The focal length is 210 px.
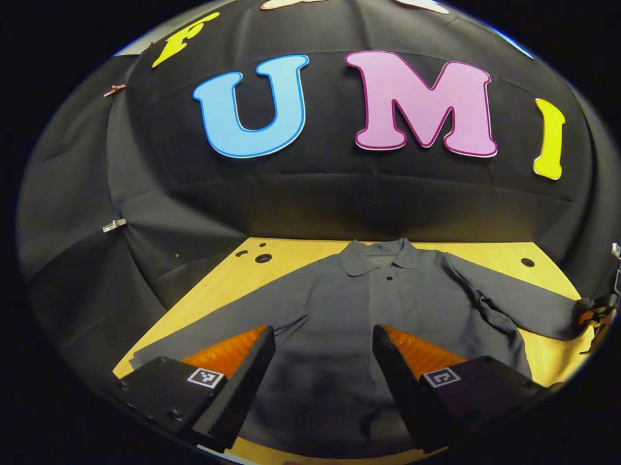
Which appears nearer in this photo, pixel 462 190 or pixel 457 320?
pixel 457 320

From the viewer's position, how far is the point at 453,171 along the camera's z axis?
39.2 centimetres

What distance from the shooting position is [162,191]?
2.093 feet

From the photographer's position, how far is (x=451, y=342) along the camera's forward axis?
8.96 inches

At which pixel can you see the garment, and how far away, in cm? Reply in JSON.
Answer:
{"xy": [363, 304], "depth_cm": 38.8}

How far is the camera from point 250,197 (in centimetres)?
60.8

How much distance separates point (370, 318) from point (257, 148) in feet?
1.707

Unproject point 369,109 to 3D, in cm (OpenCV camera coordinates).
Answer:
(12.1, -30.6, 36.3)

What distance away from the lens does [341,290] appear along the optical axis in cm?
43.4

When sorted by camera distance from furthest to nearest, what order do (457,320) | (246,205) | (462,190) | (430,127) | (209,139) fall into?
(246,205)
(209,139)
(462,190)
(430,127)
(457,320)

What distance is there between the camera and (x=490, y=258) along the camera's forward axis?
42.3 centimetres

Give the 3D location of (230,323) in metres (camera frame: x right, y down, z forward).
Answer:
(-0.169, 0.212, 0.370)

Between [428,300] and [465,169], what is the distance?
1.190ft

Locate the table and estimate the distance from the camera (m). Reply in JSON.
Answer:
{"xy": [291, 252], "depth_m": 0.619}

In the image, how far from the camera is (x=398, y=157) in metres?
0.421

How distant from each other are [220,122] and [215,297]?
526 mm

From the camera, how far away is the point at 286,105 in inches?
15.82

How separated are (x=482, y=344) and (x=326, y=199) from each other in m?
0.524

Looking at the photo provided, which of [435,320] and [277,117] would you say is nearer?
[435,320]
